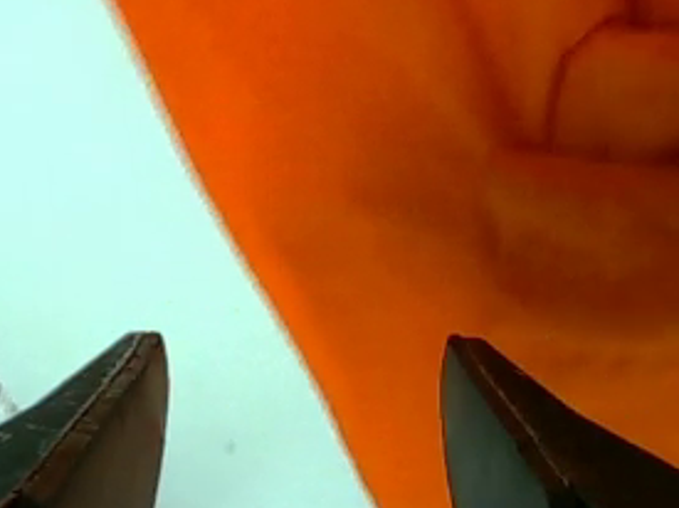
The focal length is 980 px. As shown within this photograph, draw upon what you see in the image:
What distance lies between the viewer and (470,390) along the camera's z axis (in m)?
0.123

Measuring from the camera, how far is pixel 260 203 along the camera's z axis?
0.184 meters

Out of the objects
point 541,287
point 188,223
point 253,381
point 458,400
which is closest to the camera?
point 458,400

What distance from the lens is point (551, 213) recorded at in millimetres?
149

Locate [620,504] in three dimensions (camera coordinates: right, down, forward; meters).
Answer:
(0.023, 0.021, 0.082)

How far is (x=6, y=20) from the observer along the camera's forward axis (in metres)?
0.193

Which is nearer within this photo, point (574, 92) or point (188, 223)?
point (574, 92)

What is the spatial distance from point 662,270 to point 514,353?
4.0cm

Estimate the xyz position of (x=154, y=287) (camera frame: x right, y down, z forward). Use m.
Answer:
(-0.045, 0.008, 0.236)

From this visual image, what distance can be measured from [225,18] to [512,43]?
0.160 feet

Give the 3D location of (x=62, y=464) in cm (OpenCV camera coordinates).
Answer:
(-2.6, 2.0, 9.2)

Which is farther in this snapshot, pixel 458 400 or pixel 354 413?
pixel 354 413

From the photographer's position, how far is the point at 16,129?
0.217m

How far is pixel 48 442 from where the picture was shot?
9.7cm

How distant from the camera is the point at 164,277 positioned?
9.08 inches

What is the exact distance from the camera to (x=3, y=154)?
226 millimetres

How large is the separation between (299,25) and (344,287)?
5.7 cm

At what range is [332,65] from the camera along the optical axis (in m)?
0.158

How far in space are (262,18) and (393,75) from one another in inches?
0.93

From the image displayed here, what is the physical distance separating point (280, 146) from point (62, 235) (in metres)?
0.088

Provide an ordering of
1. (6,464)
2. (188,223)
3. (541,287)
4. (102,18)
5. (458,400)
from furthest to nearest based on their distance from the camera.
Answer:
(188,223) > (102,18) > (541,287) > (458,400) > (6,464)

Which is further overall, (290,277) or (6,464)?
(290,277)

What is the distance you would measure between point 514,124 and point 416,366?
66mm
